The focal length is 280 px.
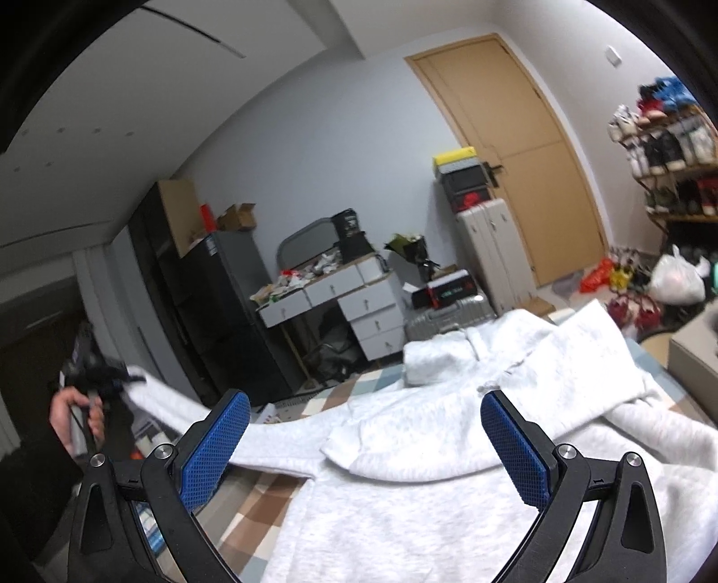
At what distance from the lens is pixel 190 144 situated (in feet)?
6.008

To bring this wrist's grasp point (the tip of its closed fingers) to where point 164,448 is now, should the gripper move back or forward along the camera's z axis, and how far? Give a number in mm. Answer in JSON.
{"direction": "back", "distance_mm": 67}

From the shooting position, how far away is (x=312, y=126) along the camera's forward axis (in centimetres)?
174.6

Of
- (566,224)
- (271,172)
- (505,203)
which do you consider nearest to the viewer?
(505,203)

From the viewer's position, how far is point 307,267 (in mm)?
1839

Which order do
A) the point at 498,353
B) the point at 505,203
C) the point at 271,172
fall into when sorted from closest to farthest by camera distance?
the point at 498,353, the point at 505,203, the point at 271,172

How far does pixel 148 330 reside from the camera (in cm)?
218.5

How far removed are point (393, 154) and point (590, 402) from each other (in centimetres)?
188.8

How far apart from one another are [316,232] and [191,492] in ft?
6.504

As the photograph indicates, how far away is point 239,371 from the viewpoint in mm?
1969

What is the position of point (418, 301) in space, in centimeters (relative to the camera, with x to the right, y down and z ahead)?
(28.1, -4.3, 145.2)

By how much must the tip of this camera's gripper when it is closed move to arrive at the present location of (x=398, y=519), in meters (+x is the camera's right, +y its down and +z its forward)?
(0.033, 0.180, 0.097)

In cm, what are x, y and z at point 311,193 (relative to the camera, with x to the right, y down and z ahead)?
(-40.0, -86.5, 190.5)

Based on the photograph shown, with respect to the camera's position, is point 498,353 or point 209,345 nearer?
point 498,353

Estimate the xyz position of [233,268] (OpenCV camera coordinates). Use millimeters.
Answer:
(-926, -287, 1781)

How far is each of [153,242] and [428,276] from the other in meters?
2.378

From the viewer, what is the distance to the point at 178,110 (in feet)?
4.303

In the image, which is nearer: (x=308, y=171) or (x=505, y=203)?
(x=505, y=203)

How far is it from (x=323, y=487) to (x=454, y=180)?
1495 mm

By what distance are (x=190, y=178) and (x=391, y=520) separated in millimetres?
2975

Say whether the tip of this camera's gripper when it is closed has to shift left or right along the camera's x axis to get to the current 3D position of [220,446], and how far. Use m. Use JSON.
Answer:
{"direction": "left", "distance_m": 0.051}

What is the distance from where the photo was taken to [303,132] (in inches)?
69.88

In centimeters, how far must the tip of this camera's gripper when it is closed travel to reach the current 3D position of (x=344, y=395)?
50.6

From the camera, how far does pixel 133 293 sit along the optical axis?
212.2 centimetres

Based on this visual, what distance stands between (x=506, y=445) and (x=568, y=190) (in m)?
2.178

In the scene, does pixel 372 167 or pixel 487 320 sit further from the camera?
pixel 372 167

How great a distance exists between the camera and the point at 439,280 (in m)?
1.302
